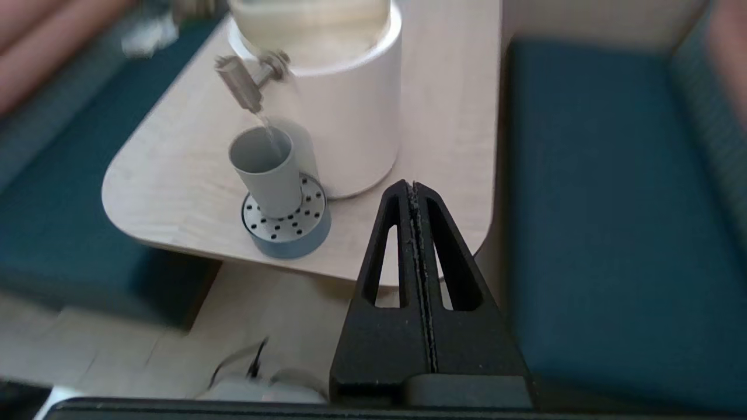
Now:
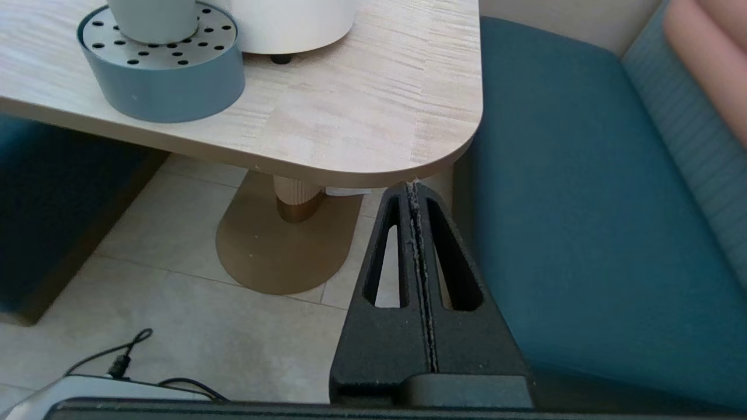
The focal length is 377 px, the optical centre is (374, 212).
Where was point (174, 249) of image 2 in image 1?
[274, 271]
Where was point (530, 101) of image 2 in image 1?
[565, 129]
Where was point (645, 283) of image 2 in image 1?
[660, 307]
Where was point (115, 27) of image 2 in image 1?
[258, 207]
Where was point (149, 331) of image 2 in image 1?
[265, 337]
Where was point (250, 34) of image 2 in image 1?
[331, 186]
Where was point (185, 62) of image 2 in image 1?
[300, 231]
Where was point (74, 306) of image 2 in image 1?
[211, 319]
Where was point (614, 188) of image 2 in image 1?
[641, 215]
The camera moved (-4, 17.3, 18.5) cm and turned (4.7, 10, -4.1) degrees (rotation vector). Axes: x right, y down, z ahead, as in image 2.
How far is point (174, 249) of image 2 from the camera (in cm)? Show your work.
In image 1: (274, 271)
Lens distortion: small
Without the rotation = (274, 271) rotated by (-4.7, -10, 4.1) degrees = (191, 298)
Shift in y = 298 - 249 = 49 px
Pixels from centre = 298 - 212 = 86 px
Depth = (focal length * move down - pixels from centre * move ahead) / shift = (377 * 17.3 - 86 * 18.5) / 49 = (6522.1 - 1591) / 49 = 4931.1 / 49 = 100.6 cm
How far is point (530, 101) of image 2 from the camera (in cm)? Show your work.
In image 1: (565, 129)
Lens distortion: small
Without the rotation = (565, 129) rotated by (-4.7, -10, 4.1) degrees = (490, 176)
Shift in y = 176 - 101 = 75 px
Pixels from centre = 176 - 212 = -36 px
Depth = (focal length * move down - pixels from centre * move ahead) / shift = (377 * 17.3 - (-36) * 18.5) / 75 = (6522.1 - (-666)) / 75 = 7188.1 / 75 = 95.8 cm
